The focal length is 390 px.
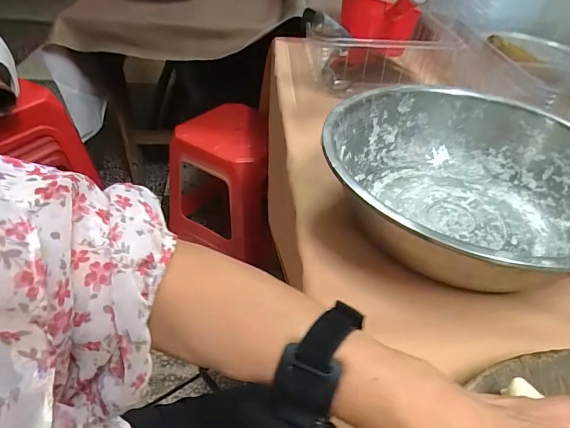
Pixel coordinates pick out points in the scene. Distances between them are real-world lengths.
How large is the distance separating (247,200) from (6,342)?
0.914 metres

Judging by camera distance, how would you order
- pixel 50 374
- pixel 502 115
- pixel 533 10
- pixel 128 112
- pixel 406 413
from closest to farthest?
pixel 50 374 < pixel 406 413 < pixel 502 115 < pixel 533 10 < pixel 128 112

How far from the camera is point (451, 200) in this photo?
516 mm

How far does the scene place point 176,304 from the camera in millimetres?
240

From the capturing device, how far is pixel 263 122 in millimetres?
1101

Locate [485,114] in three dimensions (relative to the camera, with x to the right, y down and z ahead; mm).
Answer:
(288, -143, 545)

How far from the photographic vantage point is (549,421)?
20.5 cm

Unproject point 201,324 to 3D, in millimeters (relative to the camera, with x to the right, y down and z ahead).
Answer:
(-49, 66, 238)

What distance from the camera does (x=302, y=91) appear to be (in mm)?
772

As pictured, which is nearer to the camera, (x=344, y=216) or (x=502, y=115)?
(x=344, y=216)

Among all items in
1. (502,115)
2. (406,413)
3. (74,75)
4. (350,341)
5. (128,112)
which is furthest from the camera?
(128,112)

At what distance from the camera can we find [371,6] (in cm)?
76.5

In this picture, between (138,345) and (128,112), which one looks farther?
(128,112)

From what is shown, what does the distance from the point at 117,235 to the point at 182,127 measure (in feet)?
3.062

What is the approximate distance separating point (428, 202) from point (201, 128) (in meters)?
0.766

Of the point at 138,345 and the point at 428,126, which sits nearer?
the point at 138,345

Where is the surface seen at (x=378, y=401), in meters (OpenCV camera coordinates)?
(0.051, 0.101, 0.207)

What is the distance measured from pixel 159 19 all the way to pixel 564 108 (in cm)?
96.6

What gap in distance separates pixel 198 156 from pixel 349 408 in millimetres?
931

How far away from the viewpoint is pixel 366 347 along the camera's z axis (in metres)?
0.227

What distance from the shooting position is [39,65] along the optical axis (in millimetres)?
1062

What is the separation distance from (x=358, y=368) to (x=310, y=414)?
0.045 m

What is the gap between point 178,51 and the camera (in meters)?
1.017
